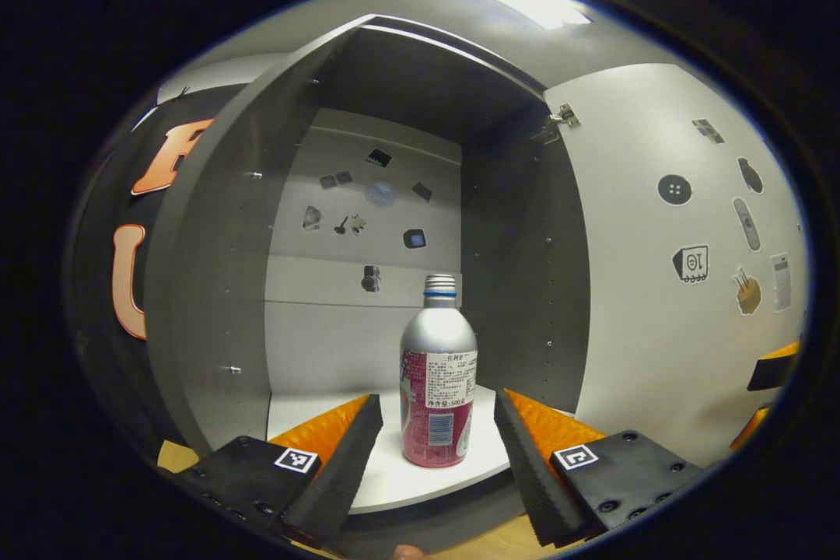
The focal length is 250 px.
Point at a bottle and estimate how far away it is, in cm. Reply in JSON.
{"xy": [438, 368], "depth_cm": 17.4}
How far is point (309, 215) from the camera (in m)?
0.355
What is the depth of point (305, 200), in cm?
35.1
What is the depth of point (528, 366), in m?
0.327
